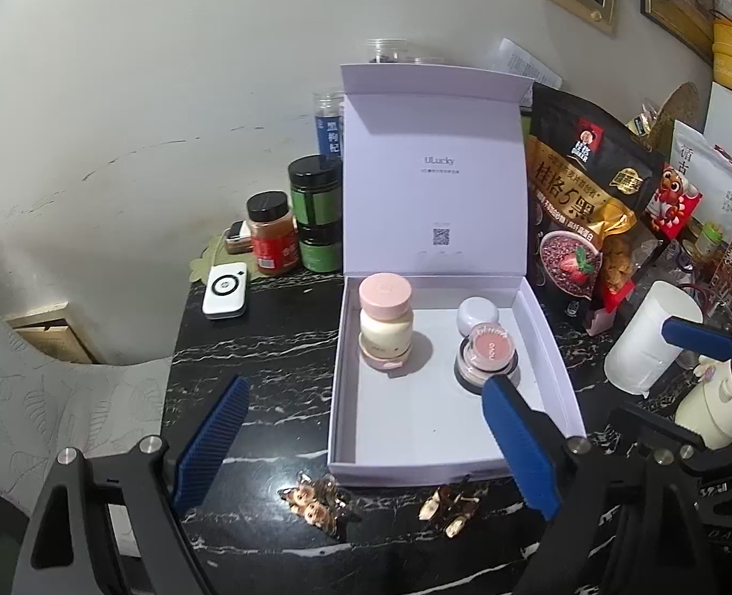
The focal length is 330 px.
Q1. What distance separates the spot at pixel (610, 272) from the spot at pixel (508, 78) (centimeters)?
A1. I get 27.0 cm.

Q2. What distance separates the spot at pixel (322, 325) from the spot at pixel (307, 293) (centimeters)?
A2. I get 6.5 cm.

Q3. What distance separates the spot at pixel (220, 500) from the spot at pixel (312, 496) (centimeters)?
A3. I get 10.3 cm.

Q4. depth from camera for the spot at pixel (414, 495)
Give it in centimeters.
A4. That's 25.7 cm.

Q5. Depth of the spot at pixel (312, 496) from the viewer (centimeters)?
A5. The depth is 22.6 cm.

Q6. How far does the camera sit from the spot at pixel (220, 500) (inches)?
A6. Looks like 9.8 in.

